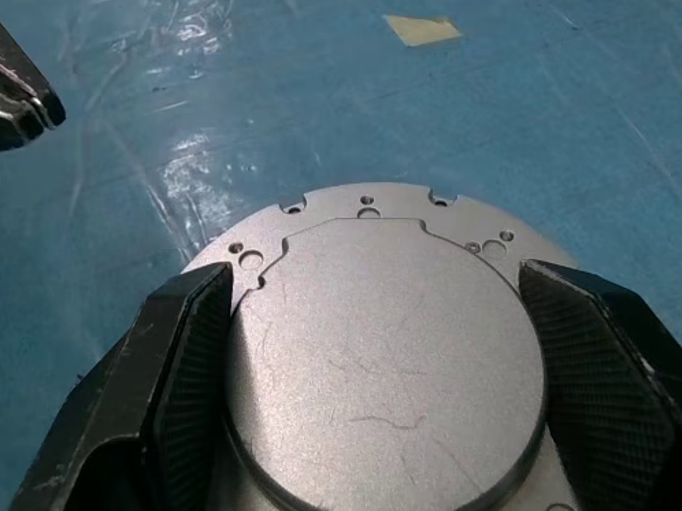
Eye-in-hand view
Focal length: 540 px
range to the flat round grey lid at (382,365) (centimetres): 8.7
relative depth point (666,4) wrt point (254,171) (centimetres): 4.6
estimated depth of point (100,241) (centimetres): 17.3
